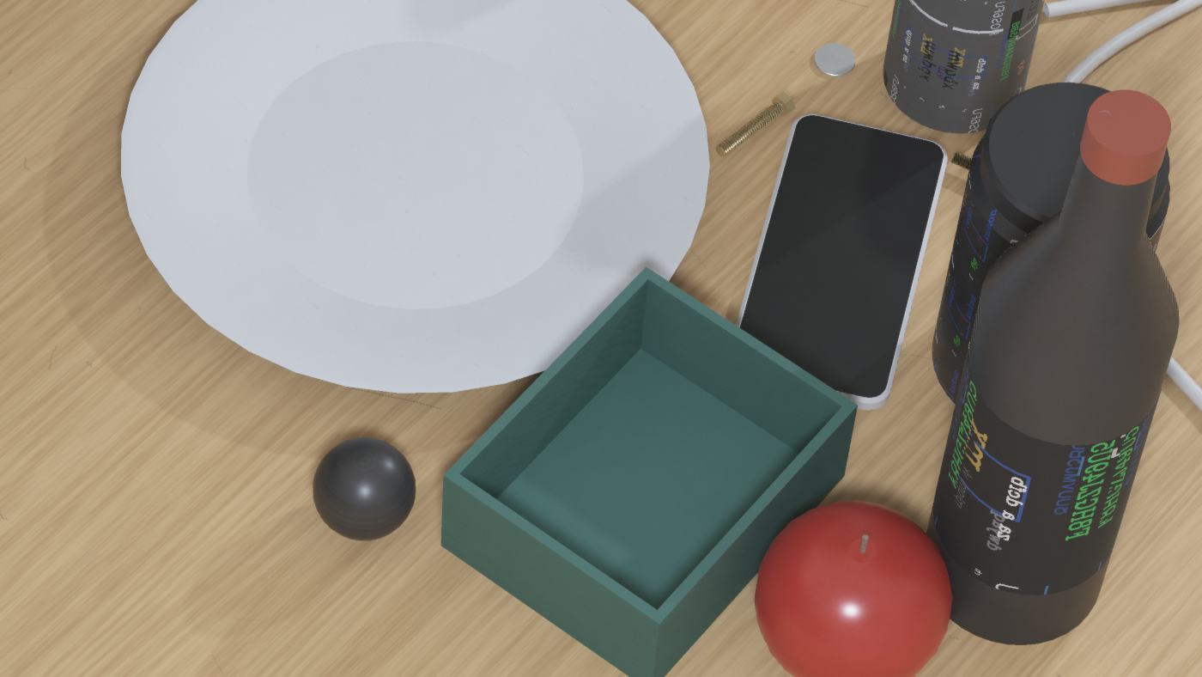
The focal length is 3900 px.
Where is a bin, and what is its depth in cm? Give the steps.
Position in the image: (646, 476)
Edges: (528, 605), (763, 342)
Apparent size = √((763 − 528)² + (605 − 342)²) = 353 px
Real size ≈ 14.7 cm
Depth = focal length × real size ÷ apparent size = 3900 × 14.7 ÷ 353 = 162.4 cm
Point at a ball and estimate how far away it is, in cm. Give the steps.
Position in the image: (364, 489)
Edges: (312, 489), (415, 489)
Apparent size = 415 − 312 = 103 px
Real size ≈ 4.2 cm
Depth = focal length × real size ÷ apparent size = 3900 × 4.2 ÷ 103 = 159.0 cm
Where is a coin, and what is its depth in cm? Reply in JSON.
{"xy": [834, 60], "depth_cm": 178.3}
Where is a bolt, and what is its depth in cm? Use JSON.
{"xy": [757, 123], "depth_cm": 175.4}
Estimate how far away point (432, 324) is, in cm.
168.0
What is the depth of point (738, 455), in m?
1.655
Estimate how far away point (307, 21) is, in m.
1.769
